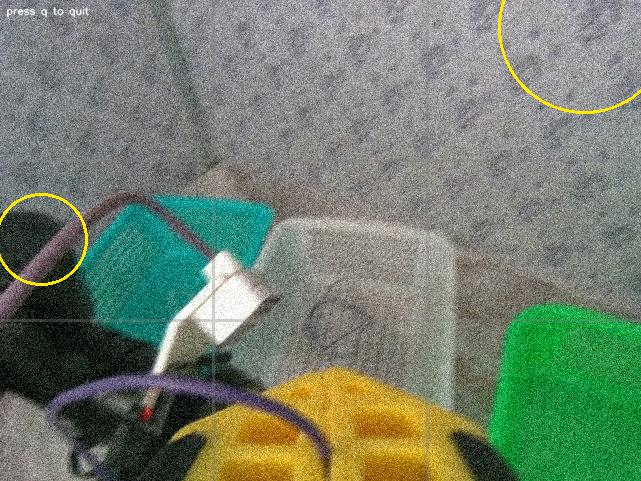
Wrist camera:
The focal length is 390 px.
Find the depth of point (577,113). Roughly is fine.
0.47 meters

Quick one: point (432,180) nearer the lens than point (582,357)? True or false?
false

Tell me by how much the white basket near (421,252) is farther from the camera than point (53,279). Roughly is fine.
0.38 meters

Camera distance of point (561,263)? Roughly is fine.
0.60 meters

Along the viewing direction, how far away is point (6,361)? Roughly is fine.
0.20 meters

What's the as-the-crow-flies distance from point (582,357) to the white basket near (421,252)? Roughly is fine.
0.23 meters

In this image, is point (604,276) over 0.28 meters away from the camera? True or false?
true

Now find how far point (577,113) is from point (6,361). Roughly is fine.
0.58 meters

